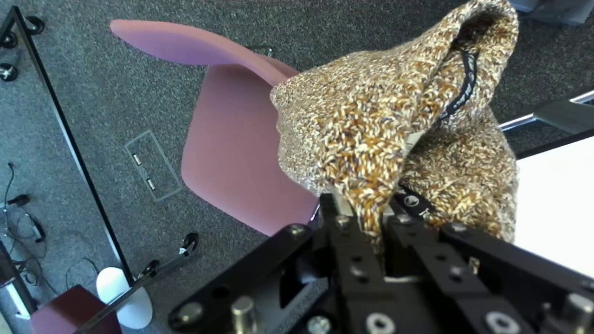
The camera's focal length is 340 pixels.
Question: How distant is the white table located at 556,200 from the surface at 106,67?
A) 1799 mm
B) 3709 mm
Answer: A

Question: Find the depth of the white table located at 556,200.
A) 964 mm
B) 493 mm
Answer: B

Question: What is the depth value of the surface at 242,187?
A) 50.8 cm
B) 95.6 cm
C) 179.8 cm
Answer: B

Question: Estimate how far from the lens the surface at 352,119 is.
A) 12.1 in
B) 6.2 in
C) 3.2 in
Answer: B

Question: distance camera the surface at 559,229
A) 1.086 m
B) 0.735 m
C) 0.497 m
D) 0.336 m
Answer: C

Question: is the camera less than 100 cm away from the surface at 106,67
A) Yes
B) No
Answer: B

